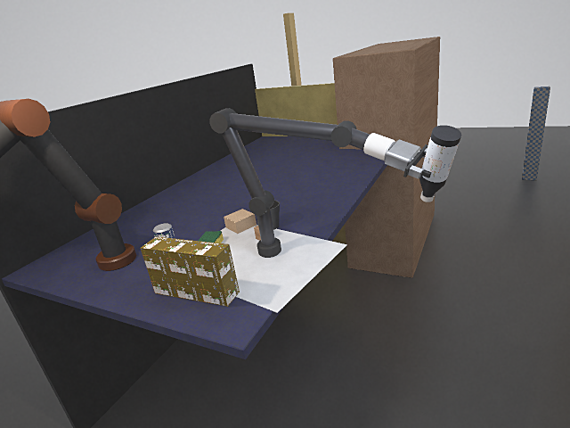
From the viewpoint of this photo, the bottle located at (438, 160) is 0.8 m away.
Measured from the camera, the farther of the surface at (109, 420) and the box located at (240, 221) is the surface at (109, 420).
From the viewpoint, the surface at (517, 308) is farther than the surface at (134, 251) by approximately 0.6 m.
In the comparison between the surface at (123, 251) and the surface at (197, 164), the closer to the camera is the surface at (123, 251).
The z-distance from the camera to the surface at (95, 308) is 1.0 m.
